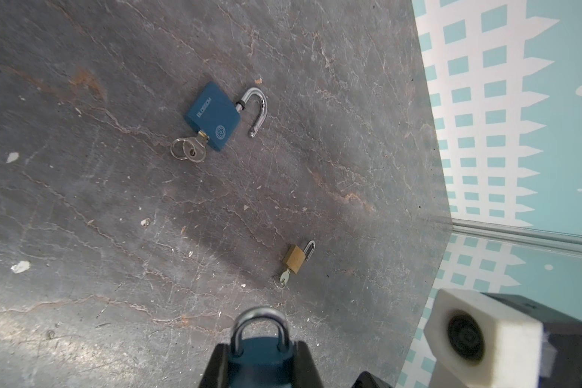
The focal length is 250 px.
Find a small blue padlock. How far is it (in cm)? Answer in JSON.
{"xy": [260, 356], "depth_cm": 8.3}
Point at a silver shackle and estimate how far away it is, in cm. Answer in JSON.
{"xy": [257, 313], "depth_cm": 8.8}
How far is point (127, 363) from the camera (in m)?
0.196
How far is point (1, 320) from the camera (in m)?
0.147
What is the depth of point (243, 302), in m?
0.263
